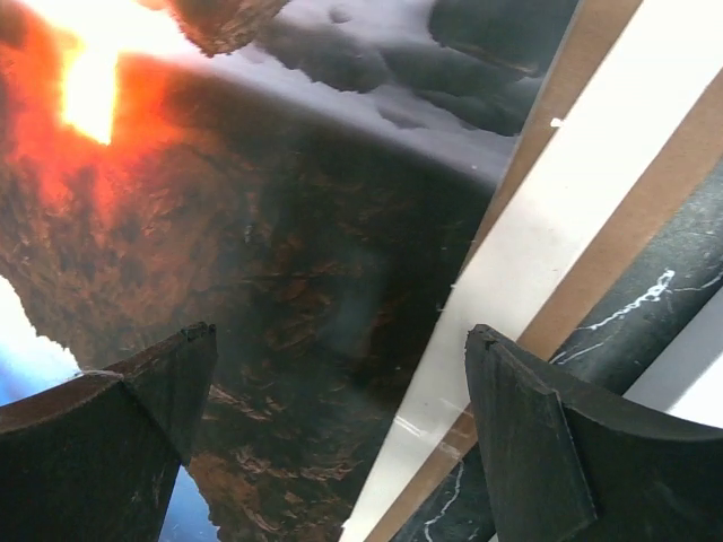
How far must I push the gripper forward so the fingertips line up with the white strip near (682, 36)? 4.1 cm
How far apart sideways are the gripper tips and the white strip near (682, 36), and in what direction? 8.9 cm to the right
